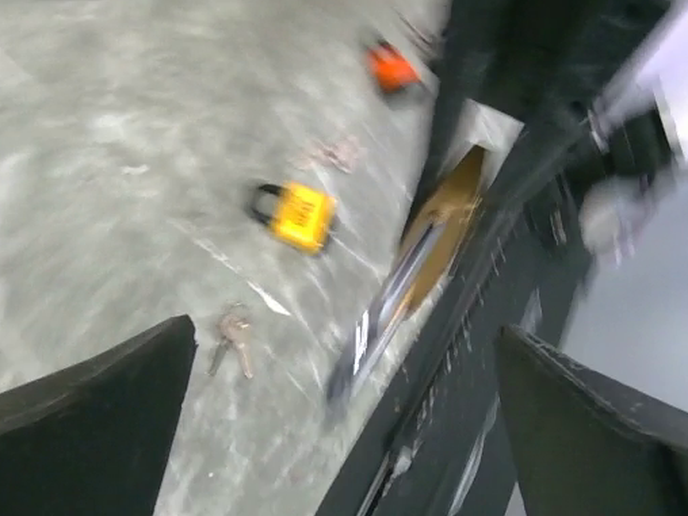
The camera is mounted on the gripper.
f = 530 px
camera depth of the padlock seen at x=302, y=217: 40.7 cm.
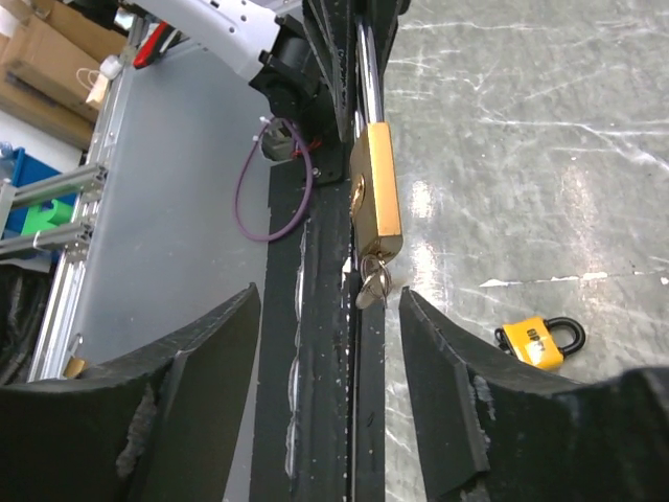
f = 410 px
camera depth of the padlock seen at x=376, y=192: 15.0 cm.
